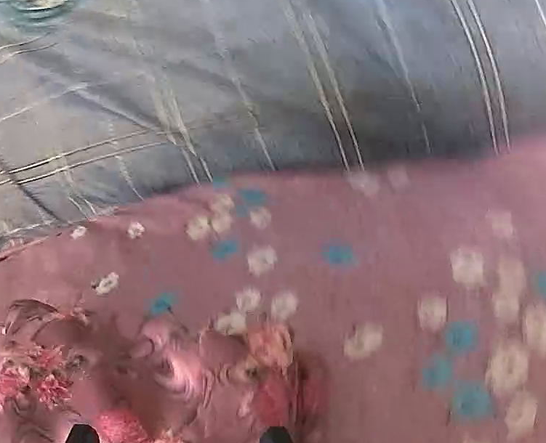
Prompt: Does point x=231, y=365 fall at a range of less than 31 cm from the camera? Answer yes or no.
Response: yes

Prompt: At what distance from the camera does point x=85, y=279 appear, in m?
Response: 0.345 m

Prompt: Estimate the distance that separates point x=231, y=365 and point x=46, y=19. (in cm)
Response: 40.4 cm

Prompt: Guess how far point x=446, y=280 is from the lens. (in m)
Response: 0.236 m

